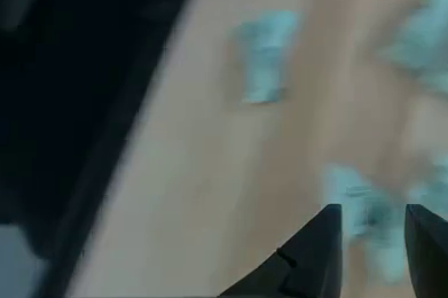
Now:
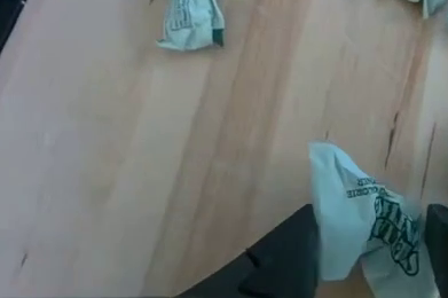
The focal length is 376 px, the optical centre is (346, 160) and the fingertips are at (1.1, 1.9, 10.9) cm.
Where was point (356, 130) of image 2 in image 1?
[365, 153]
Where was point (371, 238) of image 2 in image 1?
[366, 224]
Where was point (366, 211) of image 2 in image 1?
[361, 206]
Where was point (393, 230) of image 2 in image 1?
[379, 219]
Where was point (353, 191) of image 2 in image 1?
[356, 194]
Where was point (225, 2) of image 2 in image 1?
[285, 71]
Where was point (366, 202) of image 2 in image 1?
[361, 200]
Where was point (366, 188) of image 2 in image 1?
[365, 192]
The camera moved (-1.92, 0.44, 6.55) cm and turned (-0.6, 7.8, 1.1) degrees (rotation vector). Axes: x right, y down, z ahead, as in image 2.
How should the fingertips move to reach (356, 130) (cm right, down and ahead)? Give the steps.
Same point in image 1: (365, 153)
Lens distortion: small
With the camera's turn undone = (365, 153) rotated by (0.6, -7.8, -1.1) degrees = (314, 149)
Shift in x = 314 − 356 = -42 px
Pixels from centre = 314 − 346 = -32 px
Depth = (focal length × move right − pixels from centre × move ahead) / shift = (376 × (-1.92) − (-32) × 6.55) / (-42) = (-721.92 − (-209.6)) / (-42) = -512.32 / (-42) = 12.2 cm
Right of the camera = (x − centre x) × depth / focal length = (356 − 346) × 12.2 / 376 = 0.3 cm
Down from the camera = (y − centre y) × depth / focal length = (130 − 160) × 12.2 / 376 = -1.0 cm
Offset = (right, down, depth) − fingertips = (0.3, -1.0, 12.2) − (1.1, 1.9, 10.9) = (-0.8, -2.9, 1.3) cm
Would closing now pinch that exact spot? no
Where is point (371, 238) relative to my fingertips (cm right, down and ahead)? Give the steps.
Same point in image 1: (366, 224)
Lens distortion: small
With the camera's turn undone = (366, 224) rotated by (0.6, -7.8, -1.1) degrees = (316, 220)
Shift in x = 316 − 371 = -55 px
Pixels from centre = 316 − 346 = -30 px
Depth = (focal length × move right − pixels from centre × move ahead) / shift = (376 × (-1.92) − (-30) × 6.55) / (-55) = (-721.92 − (-196.5)) / (-55) = -525.42 / (-55) = 9.6 cm
Right of the camera = (x − centre x) × depth / focal length = (371 − 346) × 9.6 / 376 = 0.6 cm
Down from the camera = (y − centre y) × depth / focal length = (238 − 160) × 9.6 / 376 = 2.0 cm
Offset = (right, down, depth) − fingertips = (0.6, 2.0, 9.6) − (1.1, 1.9, 10.9) = (-0.5, 0.1, -1.3) cm
Would closing now pinch that exact spot? yes
